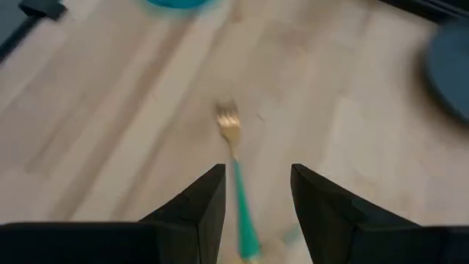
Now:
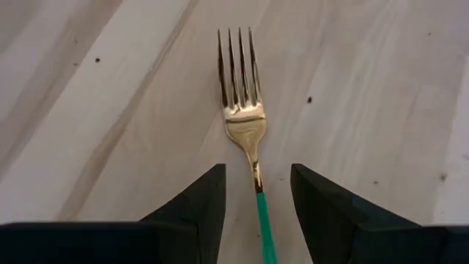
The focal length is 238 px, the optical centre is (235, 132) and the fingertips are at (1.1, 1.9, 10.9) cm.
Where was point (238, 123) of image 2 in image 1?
[227, 128]
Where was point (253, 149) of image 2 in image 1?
[234, 141]
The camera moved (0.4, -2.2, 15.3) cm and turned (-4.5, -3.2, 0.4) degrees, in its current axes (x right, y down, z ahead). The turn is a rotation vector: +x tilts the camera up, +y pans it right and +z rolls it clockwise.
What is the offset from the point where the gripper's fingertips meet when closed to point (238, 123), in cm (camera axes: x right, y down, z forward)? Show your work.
In image 1: (227, 128)
Lens distortion: small, but there's too little parallax to triangulate reliably
Depth ≈ 14.1 cm
Right of the camera = (x - centre x) * depth / focal length = (238 - 235) * 14.1 / 238 = 0.2 cm
Down from the camera = (y - centre y) * depth / focal length = (123 - 132) * 14.1 / 238 = -0.5 cm
From the fingertips = (right, down, depth) - fingertips = (0.2, -0.5, 14.1) - (1.1, 1.9, 10.9) = (-0.9, -2.4, 3.2) cm
Is that point where the fingertips would close? no
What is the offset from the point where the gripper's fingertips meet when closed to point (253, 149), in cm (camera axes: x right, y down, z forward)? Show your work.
In image 1: (234, 141)
Lens distortion: small
With the camera's turn undone = (234, 141) rotated by (4.5, 3.2, -0.4) degrees = (247, 122)
Shift in y = 122 - 149 = -27 px
Pixels from centre = 122 - 132 = -10 px
Depth = (focal length * move down - pixels from centre * move ahead) / shift = (238 * (-2.2) - (-10) * 15.3) / (-27) = (-523.6 - (-153)) / (-27) = -370.6 / (-27) = 13.7 cm
Right of the camera = (x - centre x) * depth / focal length = (253 - 235) * 13.7 / 238 = 1.0 cm
Down from the camera = (y - centre y) * depth / focal length = (149 - 132) * 13.7 / 238 = 1.0 cm
From the fingertips = (right, down, depth) - fingertips = (1.0, 1.0, 13.7) - (1.1, 1.9, 10.9) = (-0.1, -0.9, 2.8) cm
Is that point where the fingertips would close? no
